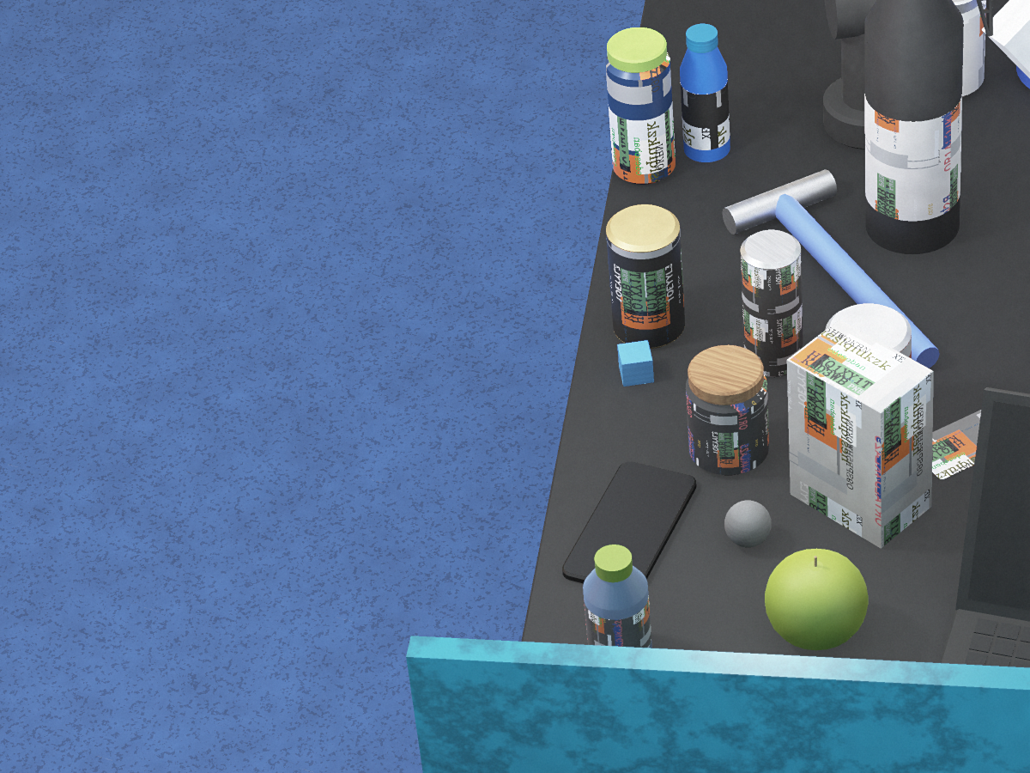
> how far is the box located at <860, 432> from the hammer located at <820, 243> in real life
1) 0.38 meters
2) 0.27 meters
1
> Are the camera and the hammer located at <820, 243> separated by more than 5 meters?
1) Yes
2) No
2
> Taking 2 meters as the threshold, is the spot at <694, 459> beyond it from the camera?
1) Yes
2) No
1
> Next, the distance between the can located at <645, 275> and the spot at <902, 251>.
1) 0.28 meters
2) 0.17 meters
1
> what depth is the box located at <860, 432> at
1) 2.62 meters
2) 5.92 meters
3) 3.94 meters
1
> Roughly how far is the spot at <819, 591> from the ball located at <748, 524> in the actual scene?
1) 0.24 meters
2) 0.43 meters
3) 0.14 meters
4) 0.08 meters
3
> please estimate depth for the can located at <645, 275>
1) 5.03 meters
2) 2.84 meters
2
> How far does the ball located at <748, 524> lie from the point of view of this shot?
1) 8.26 meters
2) 5.68 meters
3) 3.90 meters
4) 2.68 meters
4
